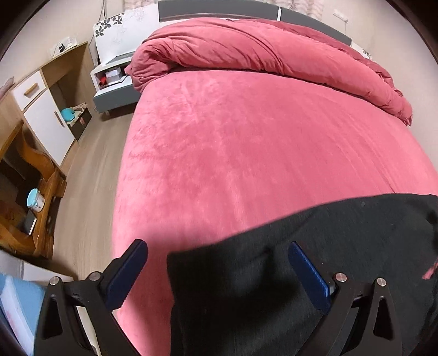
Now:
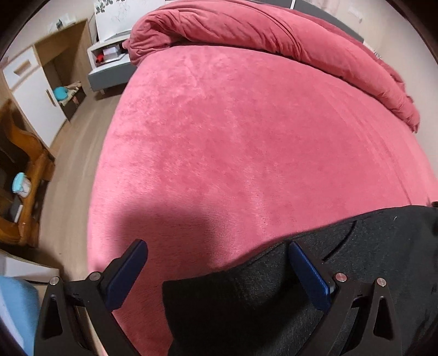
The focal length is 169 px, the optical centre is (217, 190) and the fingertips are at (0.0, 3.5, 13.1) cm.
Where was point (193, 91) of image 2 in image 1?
[189, 118]
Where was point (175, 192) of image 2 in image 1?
[178, 193]
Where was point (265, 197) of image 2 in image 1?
[241, 193]
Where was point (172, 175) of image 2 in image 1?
[176, 182]
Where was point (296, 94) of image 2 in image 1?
[272, 109]
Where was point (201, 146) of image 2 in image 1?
[196, 161]
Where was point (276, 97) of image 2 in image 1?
[254, 115]
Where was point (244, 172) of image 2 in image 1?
[226, 176]
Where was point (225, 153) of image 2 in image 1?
[212, 165]
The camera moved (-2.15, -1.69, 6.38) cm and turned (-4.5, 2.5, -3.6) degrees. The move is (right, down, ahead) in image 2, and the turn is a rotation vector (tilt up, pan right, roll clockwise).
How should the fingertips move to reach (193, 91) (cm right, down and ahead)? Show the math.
Same point in image 1: (189, 118)
Lens distortion: too large to triangulate
Depth by eye ≈ 21.2 cm
Right of the camera ≈ -3.4 cm
Down from the camera ≈ -14.2 cm
Offset = (right, down, depth) - fingertips = (-3.4, -14.2, 21.2) - (0.0, 3.5, 13.1) = (-3.4, -17.7, 8.1) cm
Between the fingers? no
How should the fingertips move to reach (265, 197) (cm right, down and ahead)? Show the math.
Same point in image 1: (241, 193)
Lens distortion: small
With the camera's turn undone = (241, 193) rotated by (4.5, -2.5, 3.6) degrees = (234, 181)
Disparity in x = 234 - 265 = -31 px
Pixels from centre = 234 - 217 = 17 px
Depth = (focal length × move right - pixels from centre × move ahead) / disparity = (169 × (-2.15) - 17 × 6.38) / (-31) = (-363.35 - 108.46) / (-31) = -471.81 / (-31) = 15.2 cm
Right of the camera ≈ 4.5 cm
Down from the camera ≈ 0.6 cm
Offset = (right, down, depth) - fingertips = (4.5, 0.6, 15.2) - (0.0, 3.5, 13.1) = (4.5, -2.9, 2.1) cm
Between the fingers? no
